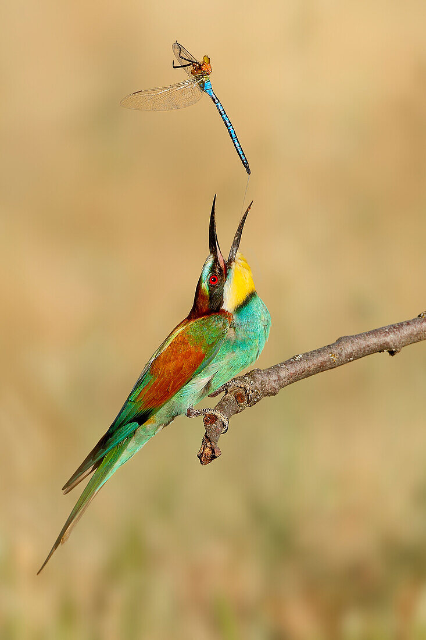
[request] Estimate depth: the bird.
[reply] 540 mm.
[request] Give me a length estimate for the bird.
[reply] 255 mm.
